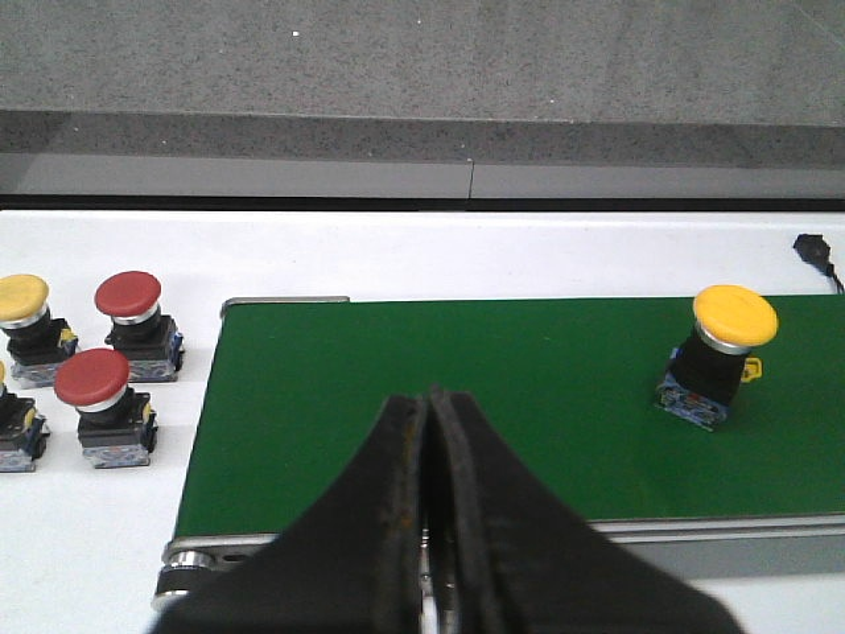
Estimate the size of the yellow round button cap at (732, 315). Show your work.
True size ≈ 3.8 cm
Edges: (695, 315), (775, 315)
Size in the image = 775 - 695 = 80 px
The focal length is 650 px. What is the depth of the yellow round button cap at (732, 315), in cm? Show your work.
Depth = focal length * true size / size in the image = 650 * 3.8 / 80 = 30.9 cm
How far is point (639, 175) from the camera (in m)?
0.58
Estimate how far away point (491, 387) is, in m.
0.37
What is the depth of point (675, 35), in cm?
66.4
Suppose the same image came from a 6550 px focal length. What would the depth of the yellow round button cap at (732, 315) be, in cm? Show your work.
Depth = focal length * true size / size in the image = 6550 * 3.8 / 80 = 311.1 cm
